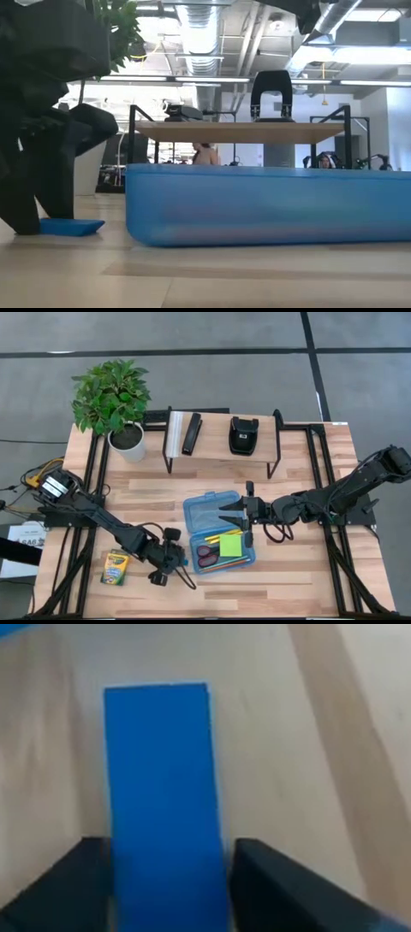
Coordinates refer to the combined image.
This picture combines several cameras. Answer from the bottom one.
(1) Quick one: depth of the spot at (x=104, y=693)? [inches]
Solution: 4.0 inches
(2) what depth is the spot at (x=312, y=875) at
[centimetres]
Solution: 9.2 centimetres
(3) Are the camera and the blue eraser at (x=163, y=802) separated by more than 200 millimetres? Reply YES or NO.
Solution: NO
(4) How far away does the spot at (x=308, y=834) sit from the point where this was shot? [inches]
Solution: 4.2 inches
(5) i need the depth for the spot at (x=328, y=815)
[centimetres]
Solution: 10.6 centimetres
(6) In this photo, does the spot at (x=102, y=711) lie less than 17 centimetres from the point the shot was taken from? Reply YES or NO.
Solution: YES
